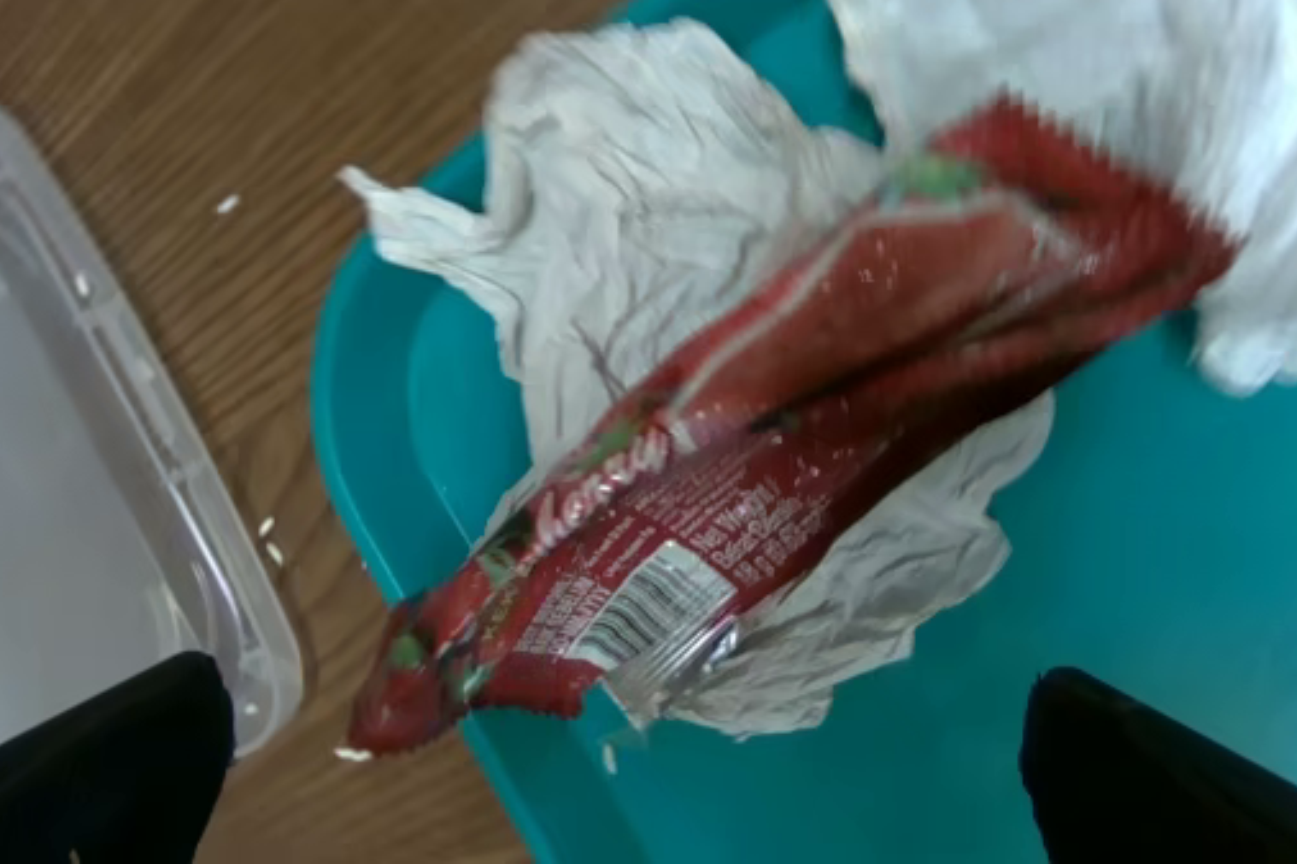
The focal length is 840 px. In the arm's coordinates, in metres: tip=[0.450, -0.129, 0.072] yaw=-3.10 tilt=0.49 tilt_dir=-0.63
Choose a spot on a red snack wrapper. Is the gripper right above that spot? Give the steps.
Red snack wrapper: pixel (1018, 249)
Going straight down, the gripper lands at: (738, 564)
Error right in the picture ≈ 0.039 m
Error up in the picture ≈ 0.052 m
Picture right, in the arm's axes = (cos(yaw), sin(yaw)) = (cos(-3.10), sin(-3.10)) = (-0.999, -0.042)
Picture up, in the arm's axes = (-sin(yaw), cos(yaw)) = (0.042, -0.999)
Move = error right · picture right + error up · picture up = 0.039 · (-0.999, -0.042) + 0.052 · (0.042, -0.999) = (-0.037, -0.054) m
New position = tip + move = (0.450, -0.129) + (-0.037, -0.054) = (0.413, -0.183) m
Length of the move = √((-0.037)² + (-0.054)²) = 0.065 m
Lined up (within 0.02 m)? 0.065 ≥ 0.02, so no
